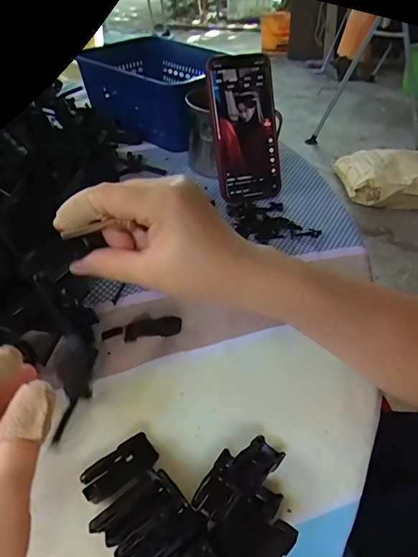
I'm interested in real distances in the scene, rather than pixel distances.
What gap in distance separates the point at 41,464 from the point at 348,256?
328 mm

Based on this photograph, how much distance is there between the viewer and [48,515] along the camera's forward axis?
9.95 inches

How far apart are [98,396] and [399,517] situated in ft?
0.813

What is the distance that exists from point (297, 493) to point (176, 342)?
0.145m

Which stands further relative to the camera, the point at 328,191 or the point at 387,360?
the point at 328,191

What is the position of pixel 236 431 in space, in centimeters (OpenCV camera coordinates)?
(1.9, 10.4, 29.7)

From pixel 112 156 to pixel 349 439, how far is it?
46.1 centimetres

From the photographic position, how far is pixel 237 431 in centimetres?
29.7

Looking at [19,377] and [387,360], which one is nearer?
[19,377]

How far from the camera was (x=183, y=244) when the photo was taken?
249 mm

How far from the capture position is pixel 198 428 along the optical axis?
11.74 inches

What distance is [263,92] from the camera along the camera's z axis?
20.00 inches

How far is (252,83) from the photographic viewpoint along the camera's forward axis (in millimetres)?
505

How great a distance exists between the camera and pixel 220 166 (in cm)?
52.0

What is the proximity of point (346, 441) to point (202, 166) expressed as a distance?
392 millimetres

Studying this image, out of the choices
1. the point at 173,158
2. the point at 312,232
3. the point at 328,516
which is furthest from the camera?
the point at 173,158

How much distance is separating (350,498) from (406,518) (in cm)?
10.4

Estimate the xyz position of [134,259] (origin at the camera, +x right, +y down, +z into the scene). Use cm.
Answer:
(-4.4, -1.1, 25.9)

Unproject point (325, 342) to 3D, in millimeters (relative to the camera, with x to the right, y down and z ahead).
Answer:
(81, 44, 302)

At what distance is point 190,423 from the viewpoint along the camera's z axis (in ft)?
0.984

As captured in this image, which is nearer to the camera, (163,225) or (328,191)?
(163,225)

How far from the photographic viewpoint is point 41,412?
0.653 feet

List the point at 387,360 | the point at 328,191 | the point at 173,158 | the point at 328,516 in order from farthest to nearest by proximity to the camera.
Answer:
1. the point at 173,158
2. the point at 328,191
3. the point at 387,360
4. the point at 328,516
